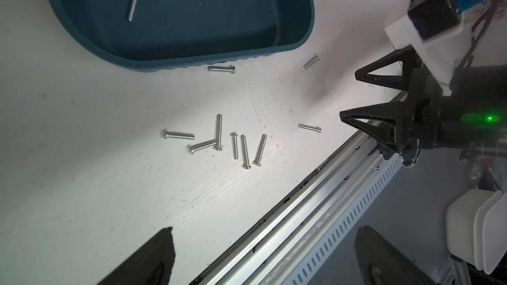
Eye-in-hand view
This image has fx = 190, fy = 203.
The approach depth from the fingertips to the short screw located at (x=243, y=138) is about 167 mm.
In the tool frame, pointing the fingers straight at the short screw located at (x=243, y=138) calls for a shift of 34 mm to the left and 43 mm down.
